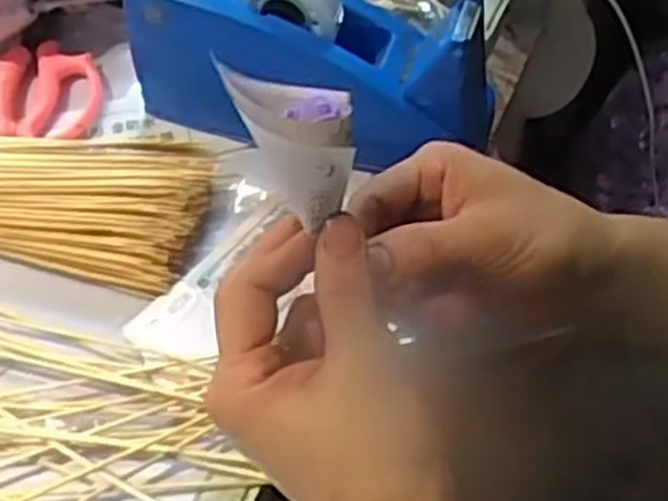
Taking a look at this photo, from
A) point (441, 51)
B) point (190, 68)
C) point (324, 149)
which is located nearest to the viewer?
point (324, 149)

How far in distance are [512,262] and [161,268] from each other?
22.3 cm

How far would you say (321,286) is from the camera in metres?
0.308

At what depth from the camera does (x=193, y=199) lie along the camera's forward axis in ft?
1.669

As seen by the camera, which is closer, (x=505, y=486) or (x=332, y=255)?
(x=332, y=255)

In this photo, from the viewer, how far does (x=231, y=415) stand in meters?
0.302

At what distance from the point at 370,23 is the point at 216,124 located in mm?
119

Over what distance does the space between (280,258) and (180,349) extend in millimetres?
170

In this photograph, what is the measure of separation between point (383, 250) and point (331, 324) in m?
0.038

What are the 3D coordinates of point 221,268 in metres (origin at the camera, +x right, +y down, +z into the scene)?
(-0.062, 0.009, 0.503)

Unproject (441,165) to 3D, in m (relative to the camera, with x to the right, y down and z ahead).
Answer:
(0.043, -0.034, 0.354)

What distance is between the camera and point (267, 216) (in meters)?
0.518

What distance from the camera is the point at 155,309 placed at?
49.1 centimetres

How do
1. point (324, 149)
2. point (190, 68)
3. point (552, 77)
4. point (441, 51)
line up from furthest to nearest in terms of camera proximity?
point (552, 77) → point (190, 68) → point (441, 51) → point (324, 149)

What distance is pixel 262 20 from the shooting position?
48.5 cm

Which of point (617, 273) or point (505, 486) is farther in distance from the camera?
point (505, 486)

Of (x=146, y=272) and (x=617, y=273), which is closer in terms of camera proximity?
(x=617, y=273)

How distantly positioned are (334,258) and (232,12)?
228 mm

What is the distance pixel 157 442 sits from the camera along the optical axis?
445mm

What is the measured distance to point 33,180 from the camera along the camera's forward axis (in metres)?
0.498

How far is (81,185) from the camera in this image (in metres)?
0.496

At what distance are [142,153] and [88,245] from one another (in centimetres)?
6.4

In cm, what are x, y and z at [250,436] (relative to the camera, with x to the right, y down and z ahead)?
(-2.7, 6.1, 30.1)
